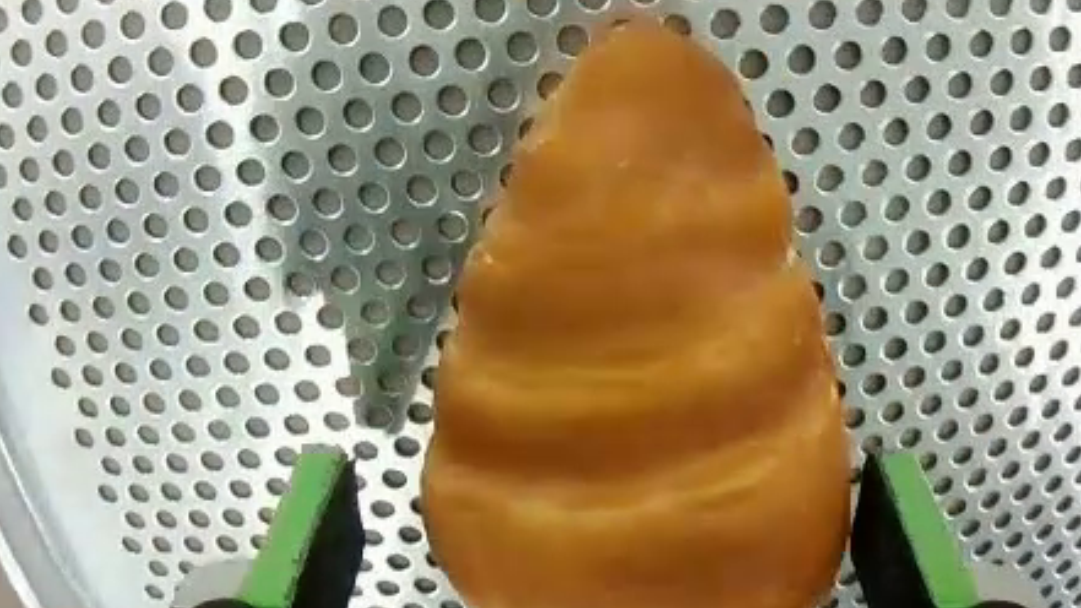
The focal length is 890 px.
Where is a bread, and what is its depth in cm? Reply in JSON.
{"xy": [636, 491], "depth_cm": 11.6}
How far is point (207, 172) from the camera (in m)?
0.143
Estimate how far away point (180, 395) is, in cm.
15.6
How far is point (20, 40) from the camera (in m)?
0.132
